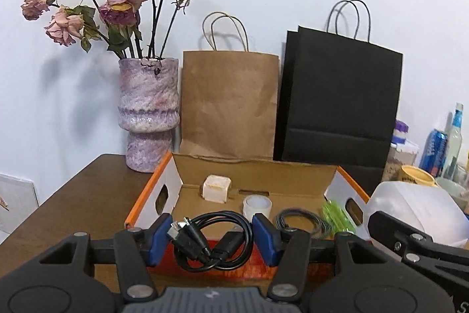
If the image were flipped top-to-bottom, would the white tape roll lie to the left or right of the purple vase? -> right
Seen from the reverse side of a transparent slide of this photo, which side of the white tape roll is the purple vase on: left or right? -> right
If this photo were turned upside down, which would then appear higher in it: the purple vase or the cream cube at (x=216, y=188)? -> the cream cube
